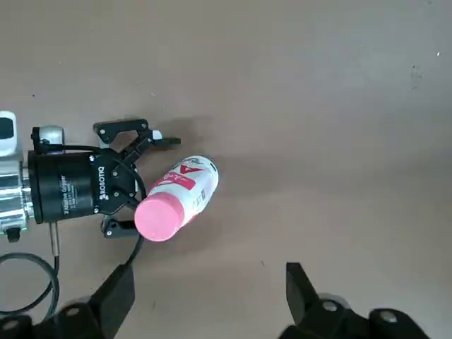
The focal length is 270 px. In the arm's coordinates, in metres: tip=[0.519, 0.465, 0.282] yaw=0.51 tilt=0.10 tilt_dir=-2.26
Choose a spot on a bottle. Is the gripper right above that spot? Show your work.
Bottle: pixel (181, 194)
Spot straight below the gripper: (238, 179)
Error right in the image ≈ -0.041 m
Error up in the image ≈ 0.019 m (measured in the arm's xy plane; from this camera angle, the point appears below the landing spot)
Image right, in the arm's axes = (cos(yaw), sin(yaw)) = (cos(0.51), sin(0.51)) = (0.873, 0.488)
Image up, in the arm's axes = (-sin(yaw), cos(yaw)) = (-0.488, 0.873)
Move = error right · image right + error up · image up = -0.041 · (0.873, 0.488) + 0.019 · (-0.488, 0.873) = (-0.045, -0.003) m
Goal = tip + move = (0.519, 0.465) + (-0.045, -0.003) = (0.474, 0.462) m
Distance to move = √((-0.045)² + (-0.003)²) = 0.045 m
Lined up (within 0.02 m)? 0.045 ≥ 0.02, so no
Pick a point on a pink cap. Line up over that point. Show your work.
Pink cap: pixel (159, 215)
Spot straight below the gripper: (238, 179)
Error right in the image ≈ -0.052 m
Error up in the image ≈ 0.009 m (measured in the arm's xy plane; from this camera angle, the point appears below the landing spot)
Image right, in the arm's axes = (cos(yaw), sin(yaw)) = (cos(0.51), sin(0.51)) = (0.873, 0.488)
Image up, in the arm's axes = (-sin(yaw), cos(yaw)) = (-0.488, 0.873)
Move = error right · image right + error up · image up = -0.052 · (0.873, 0.488) + 0.009 · (-0.488, 0.873) = (-0.050, -0.018) m
Goal = tip + move = (0.519, 0.465) + (-0.050, -0.018) = (0.469, 0.447) m
Distance to move = √((-0.050)² + (-0.018)²) = 0.053 m
Lined up to begin with (within 0.02 m)? 0.053 ≥ 0.02, so no
